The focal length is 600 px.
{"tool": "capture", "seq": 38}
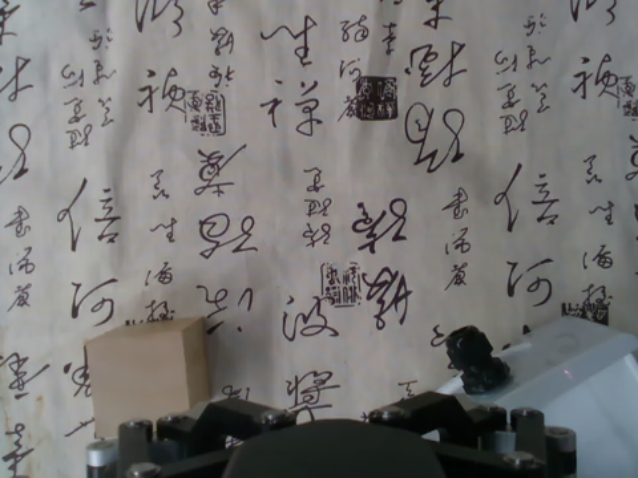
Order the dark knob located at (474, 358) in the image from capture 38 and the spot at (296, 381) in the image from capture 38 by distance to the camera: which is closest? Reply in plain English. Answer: The dark knob located at (474, 358) in the image from capture 38, I think.
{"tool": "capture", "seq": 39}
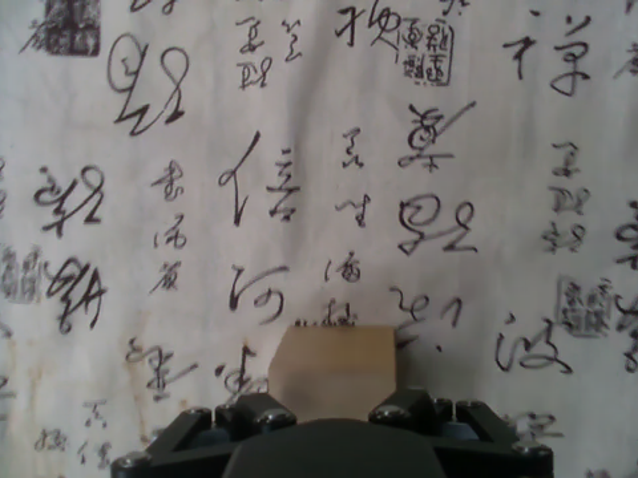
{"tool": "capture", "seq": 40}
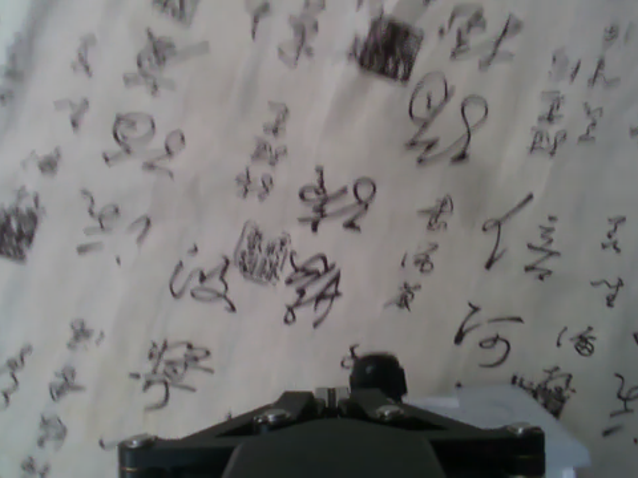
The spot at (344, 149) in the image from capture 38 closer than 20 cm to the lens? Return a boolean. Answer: False
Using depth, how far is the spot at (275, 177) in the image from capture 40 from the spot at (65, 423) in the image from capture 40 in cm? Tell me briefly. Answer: Close to 17.7 cm.
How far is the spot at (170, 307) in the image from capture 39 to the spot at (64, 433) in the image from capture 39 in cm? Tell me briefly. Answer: It comes to 9.9 cm.
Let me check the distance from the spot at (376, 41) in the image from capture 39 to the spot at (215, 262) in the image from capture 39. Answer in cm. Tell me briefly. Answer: Roughly 14.2 cm.
